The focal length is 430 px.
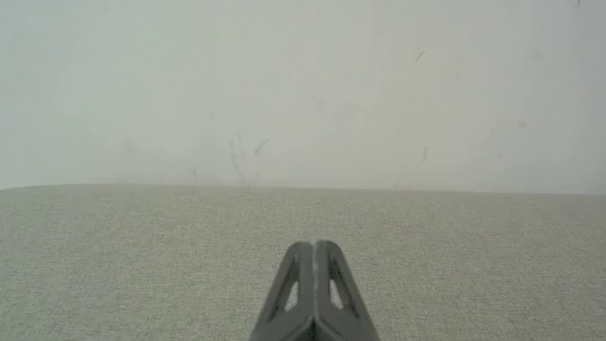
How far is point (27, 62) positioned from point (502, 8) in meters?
0.58

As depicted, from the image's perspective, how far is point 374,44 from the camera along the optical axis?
1.704 ft

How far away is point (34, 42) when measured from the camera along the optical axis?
0.53 m

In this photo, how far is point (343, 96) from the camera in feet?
1.81

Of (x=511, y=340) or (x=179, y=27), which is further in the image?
(x=179, y=27)

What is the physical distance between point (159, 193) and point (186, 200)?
3.8cm

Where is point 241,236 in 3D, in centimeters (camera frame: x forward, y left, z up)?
(35.1, 5.1, -5.5)

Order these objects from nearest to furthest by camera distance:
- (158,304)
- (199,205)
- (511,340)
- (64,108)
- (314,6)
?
(511,340)
(158,304)
(199,205)
(314,6)
(64,108)

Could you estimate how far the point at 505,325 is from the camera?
248 mm

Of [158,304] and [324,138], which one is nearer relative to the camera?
[158,304]

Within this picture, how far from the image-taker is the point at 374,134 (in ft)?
1.88

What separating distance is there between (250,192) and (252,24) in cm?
21.0

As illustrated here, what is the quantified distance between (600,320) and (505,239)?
94mm

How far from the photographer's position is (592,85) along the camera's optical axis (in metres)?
0.53

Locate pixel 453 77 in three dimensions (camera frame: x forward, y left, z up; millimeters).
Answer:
(535, -190, 117)

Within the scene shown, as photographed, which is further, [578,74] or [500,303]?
[578,74]

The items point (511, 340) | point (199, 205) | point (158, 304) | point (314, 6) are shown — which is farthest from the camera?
point (314, 6)

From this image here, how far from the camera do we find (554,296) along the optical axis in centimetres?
27.0

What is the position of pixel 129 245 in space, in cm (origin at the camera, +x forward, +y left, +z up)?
(34.2, 13.7, -6.0)

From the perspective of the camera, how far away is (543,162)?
0.58m

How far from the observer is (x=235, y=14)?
50.9 cm

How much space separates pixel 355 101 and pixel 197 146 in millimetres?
221

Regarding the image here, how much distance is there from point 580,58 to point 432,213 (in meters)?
0.33
